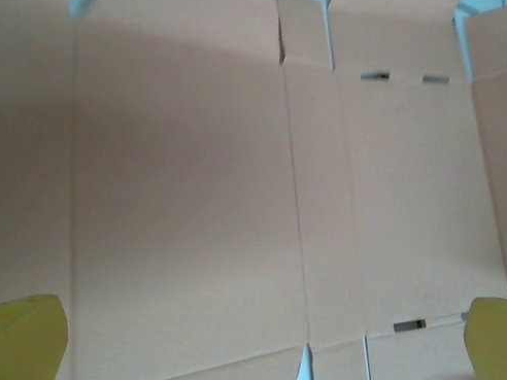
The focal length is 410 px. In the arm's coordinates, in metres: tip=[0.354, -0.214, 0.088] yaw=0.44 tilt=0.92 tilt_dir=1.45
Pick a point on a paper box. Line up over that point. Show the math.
Paper box: at (162, 160)
Spot straight below the gripper: (148, 303)
Gap right in the image ≈ 0.000 m
Gap up in the image ≈ 0.057 m
Image right, in the arm's axes = (cos(yaw), sin(yaw)) = (cos(0.44), sin(0.44)) = (0.905, 0.426)
Image up, in the arm's axes = (-sin(yaw), cos(yaw)) = (-0.426, 0.905)
Move = gap right × image right + gap up × image up = 0.000 × (0.905, 0.426) + 0.057 × (-0.426, 0.905) = (-0.024, 0.052) m
Goal = tip + move = (0.354, -0.214) + (-0.024, 0.052) = (0.330, -0.162) m
Distance to move = √((-0.024)² + 0.052²) = 0.057 m
Lined up already (within 0.02 m)? 0.057 ≥ 0.02, so no
